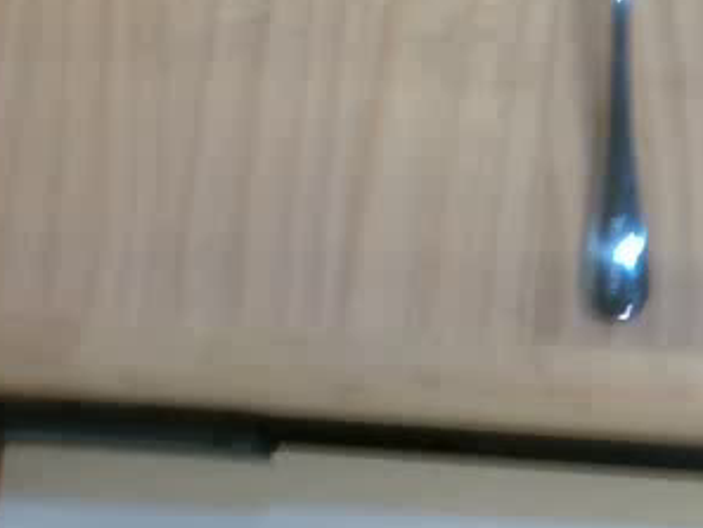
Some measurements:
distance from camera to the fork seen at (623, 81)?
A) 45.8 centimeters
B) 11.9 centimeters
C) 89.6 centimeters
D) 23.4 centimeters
A
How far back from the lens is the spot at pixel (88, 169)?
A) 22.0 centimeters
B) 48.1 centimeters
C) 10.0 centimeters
B
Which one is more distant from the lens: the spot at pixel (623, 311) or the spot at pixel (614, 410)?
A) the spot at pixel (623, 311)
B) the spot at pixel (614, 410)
A
